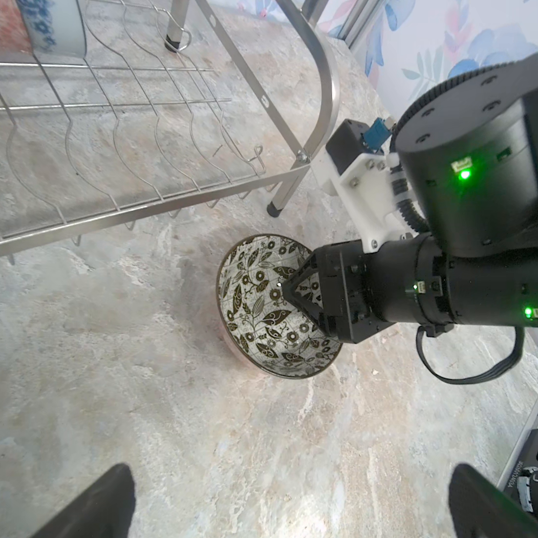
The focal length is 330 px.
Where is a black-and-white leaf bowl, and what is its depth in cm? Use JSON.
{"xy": [270, 306], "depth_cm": 31.4}
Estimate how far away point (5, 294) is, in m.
0.22
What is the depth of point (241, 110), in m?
0.42
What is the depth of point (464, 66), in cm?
58.6
